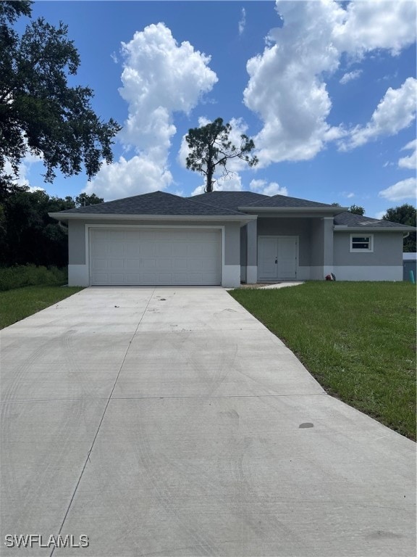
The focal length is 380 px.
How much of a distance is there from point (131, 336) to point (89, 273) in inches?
329

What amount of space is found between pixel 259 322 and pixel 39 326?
445 centimetres

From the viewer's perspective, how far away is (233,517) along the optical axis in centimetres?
246

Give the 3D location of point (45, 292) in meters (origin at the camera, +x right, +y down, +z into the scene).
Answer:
(-5.28, 0.46, 12.25)

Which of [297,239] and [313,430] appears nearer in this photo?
[313,430]

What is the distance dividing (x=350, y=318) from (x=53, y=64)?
65.7 ft

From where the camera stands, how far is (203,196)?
20688 millimetres

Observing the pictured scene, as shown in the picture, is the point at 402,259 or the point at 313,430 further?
the point at 402,259

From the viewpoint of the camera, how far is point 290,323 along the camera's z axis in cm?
737

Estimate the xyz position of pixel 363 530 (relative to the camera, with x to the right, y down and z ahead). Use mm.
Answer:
(970, 1578, 2367)

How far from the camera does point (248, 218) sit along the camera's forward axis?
563 inches

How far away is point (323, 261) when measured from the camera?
17484mm

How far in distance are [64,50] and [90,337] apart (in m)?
18.7

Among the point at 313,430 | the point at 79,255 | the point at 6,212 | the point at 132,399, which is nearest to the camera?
the point at 313,430

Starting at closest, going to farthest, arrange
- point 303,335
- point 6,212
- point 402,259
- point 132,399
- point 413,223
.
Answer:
point 132,399 → point 303,335 → point 402,259 → point 6,212 → point 413,223

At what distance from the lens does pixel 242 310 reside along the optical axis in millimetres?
9281

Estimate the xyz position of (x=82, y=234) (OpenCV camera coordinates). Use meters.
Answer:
(-4.76, -1.66, 14.30)

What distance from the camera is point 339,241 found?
18.2m

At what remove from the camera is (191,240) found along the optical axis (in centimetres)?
1484

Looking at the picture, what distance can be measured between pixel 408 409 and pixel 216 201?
55.0 ft

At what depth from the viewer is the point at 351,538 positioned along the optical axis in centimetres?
230

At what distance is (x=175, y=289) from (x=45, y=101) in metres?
11.9

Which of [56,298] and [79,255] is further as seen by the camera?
[79,255]
